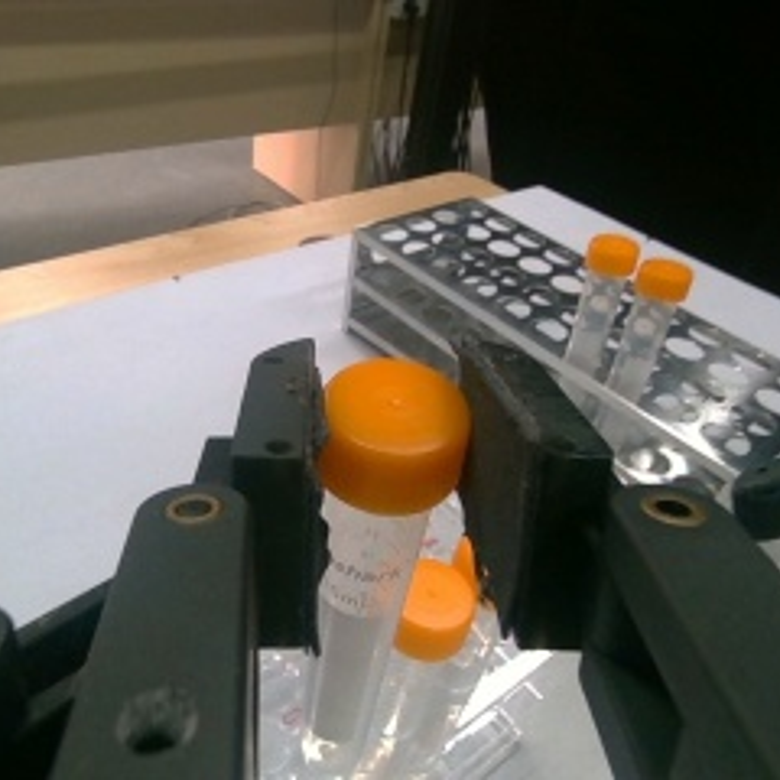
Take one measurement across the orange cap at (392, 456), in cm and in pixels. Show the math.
Real span ≈ 2.3 cm
Edge pixels: (387, 511), (401, 362)
Apparent span = √((401 - 387)² + (511 - 362)²) = 150 px
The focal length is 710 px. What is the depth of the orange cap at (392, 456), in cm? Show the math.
Depth = focal length × real span / apparent span = 710 × 2.3 / 150 = 10.9 cm
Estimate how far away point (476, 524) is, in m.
0.098
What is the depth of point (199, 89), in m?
1.642
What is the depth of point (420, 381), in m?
0.105
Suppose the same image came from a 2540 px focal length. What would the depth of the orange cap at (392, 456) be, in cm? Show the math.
Depth = focal length × real span / apparent span = 2540 × 2.3 / 150 = 38.9 cm
